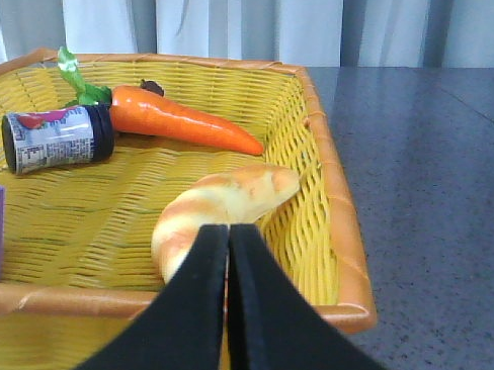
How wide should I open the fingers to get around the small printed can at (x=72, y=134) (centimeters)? 4.3
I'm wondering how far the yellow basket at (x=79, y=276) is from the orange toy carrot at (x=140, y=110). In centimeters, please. 17.6
